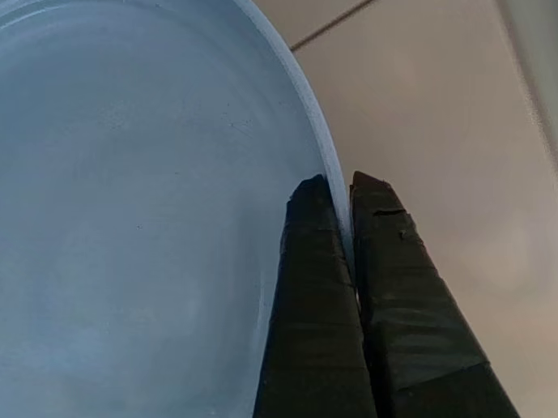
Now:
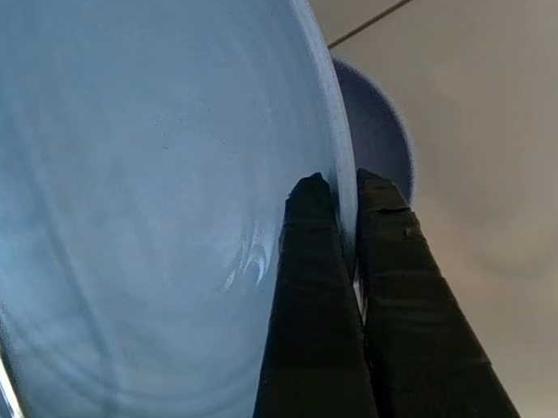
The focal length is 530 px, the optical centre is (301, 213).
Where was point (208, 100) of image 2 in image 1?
[29, 206]
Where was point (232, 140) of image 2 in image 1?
[49, 237]
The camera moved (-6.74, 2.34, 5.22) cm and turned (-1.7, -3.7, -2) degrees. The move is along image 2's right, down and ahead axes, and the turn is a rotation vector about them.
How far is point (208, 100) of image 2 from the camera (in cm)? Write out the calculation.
In image 1: (29, 206)
Lens distortion: small
Without the rotation = (29, 206) rotated by (1.7, 3.7, 2) degrees = (71, 182)
Shift in x = 71 − 208 = -137 px
Pixels from centre = 71 − 301 = -230 px
Depth = (focal length × move right − pixels from centre × move ahead) ÷ shift = (530 × (-6.74) − (-230) × 5.22) ÷ (-137) = (-3572.2 − (-1200.6)) ÷ (-137) = -2371.6 ÷ (-137) = 17.3 cm
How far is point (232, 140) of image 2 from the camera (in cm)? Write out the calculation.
In image 1: (49, 237)
Lens distortion: small
Without the rotation = (49, 237) rotated by (1.7, 3.7, 2) degrees = (90, 213)
Shift in x = 90 − 232 = -142 px
Pixels from centre = 90 − 301 = -211 px
Depth = (focal length × move right − pixels from centre × move ahead) ÷ shift = (530 × (-6.74) − (-211) × 5.22) ÷ (-142) = (-3572.2 − (-1101.42)) ÷ (-142) = -2470.78 ÷ (-142) = 17.4 cm
